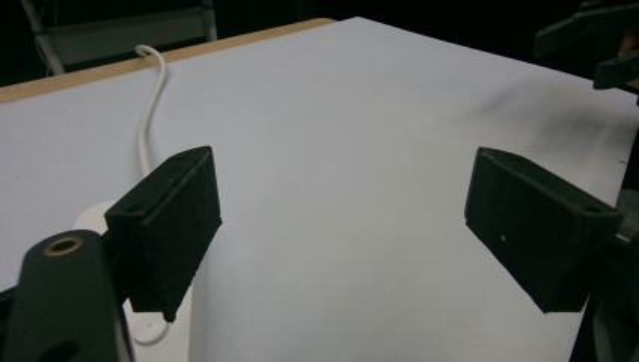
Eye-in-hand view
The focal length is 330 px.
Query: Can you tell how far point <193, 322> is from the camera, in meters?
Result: Approximately 0.155 meters
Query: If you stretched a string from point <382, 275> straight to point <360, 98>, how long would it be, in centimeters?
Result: Approximately 25.0 centimeters
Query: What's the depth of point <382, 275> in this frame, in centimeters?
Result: Approximately 20.8 centimeters
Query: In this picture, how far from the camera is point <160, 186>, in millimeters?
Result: Approximately 78 millimeters
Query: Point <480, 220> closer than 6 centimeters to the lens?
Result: No
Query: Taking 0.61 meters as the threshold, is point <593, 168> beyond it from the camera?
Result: No
